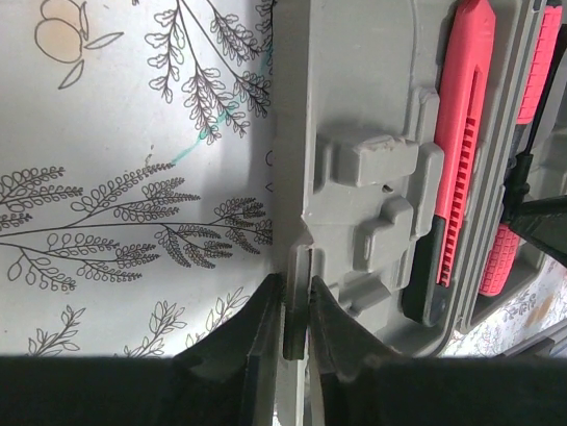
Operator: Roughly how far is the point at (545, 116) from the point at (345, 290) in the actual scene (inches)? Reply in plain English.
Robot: Taking depth into account, the point at (545, 116) and the point at (345, 290) are 6 in apart.
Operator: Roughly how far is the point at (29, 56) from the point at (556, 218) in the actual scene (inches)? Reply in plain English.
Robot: Taking depth into account, the point at (29, 56) and the point at (556, 218) are 9 in apart.
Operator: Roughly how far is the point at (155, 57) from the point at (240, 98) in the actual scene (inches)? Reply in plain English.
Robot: Taking depth into account, the point at (155, 57) and the point at (240, 98) are 1 in apart.
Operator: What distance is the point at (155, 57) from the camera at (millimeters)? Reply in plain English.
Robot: The estimated depth of the point at (155, 57) from the camera is 107 mm.
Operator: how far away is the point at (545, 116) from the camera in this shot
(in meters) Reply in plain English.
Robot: The point at (545, 116) lies at roughly 0.23 m from the camera.
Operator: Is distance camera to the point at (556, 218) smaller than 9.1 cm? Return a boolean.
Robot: False
